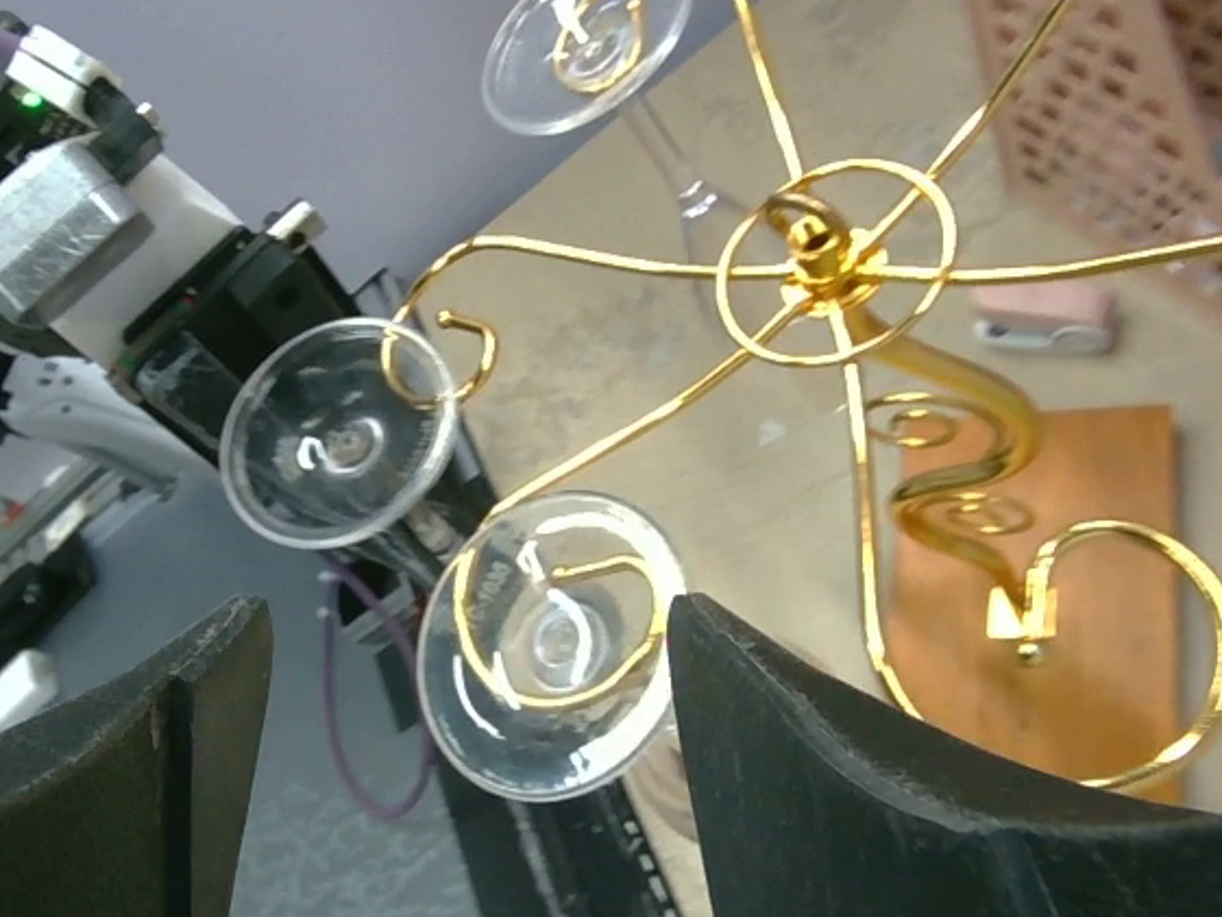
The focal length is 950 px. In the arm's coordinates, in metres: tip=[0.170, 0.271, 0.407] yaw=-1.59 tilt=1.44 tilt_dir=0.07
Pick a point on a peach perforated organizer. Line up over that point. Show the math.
Peach perforated organizer: pixel (1138, 118)
Spot straight below the gripper: (643, 709)
Error right in the image ≈ 0.165 m
Error up in the image ≈ 0.287 m
Image right, in the arm's axes = (cos(yaw), sin(yaw)) = (cos(-1.59), sin(-1.59)) = (-0.019, -1.000)
Image up, in the arm's axes = (-sin(yaw), cos(yaw)) = (1.000, -0.019)
Move = error right · image right + error up · image up = 0.165 · (-0.019, -1.000) + 0.287 · (1.000, -0.019) = (0.284, -0.170) m
Goal = tip + move = (0.170, 0.271) + (0.284, -0.170) = (0.454, 0.101) m
Length of the move = √(0.284² + (-0.170)²) = 0.331 m
Lined up before moving (within 0.02 m)? 0.331 ≥ 0.02, so no
